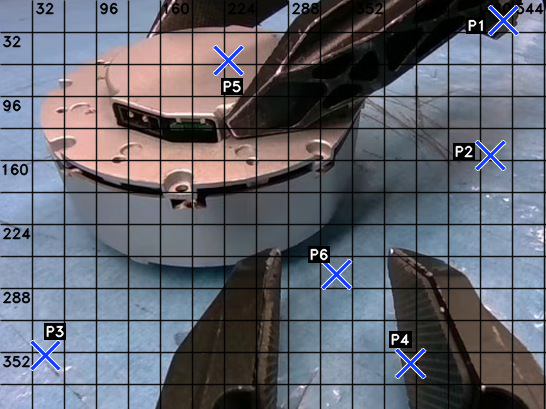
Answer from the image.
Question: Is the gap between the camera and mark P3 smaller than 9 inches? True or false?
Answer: true

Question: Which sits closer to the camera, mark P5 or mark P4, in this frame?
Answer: mark P4

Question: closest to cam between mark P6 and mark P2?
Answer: mark P6

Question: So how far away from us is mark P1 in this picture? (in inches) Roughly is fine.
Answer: 5 inches

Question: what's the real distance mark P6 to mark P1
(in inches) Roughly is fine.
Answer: 3 inches

